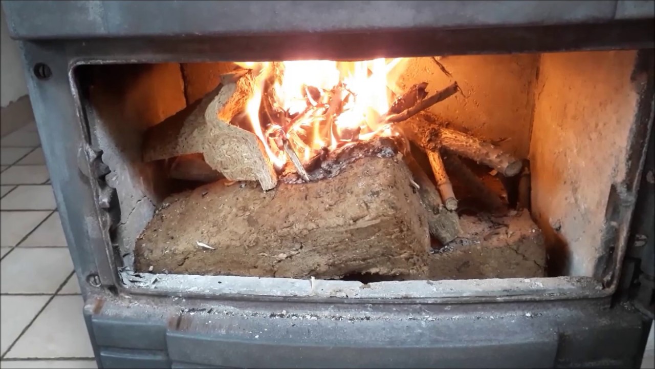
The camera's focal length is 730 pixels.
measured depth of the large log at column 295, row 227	61.7 cm
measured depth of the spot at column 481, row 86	73.5 cm
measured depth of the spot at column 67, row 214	59.0 cm
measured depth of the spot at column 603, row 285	58.9 cm
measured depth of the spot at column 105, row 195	58.0 cm
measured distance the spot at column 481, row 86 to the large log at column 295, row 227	25.6 cm
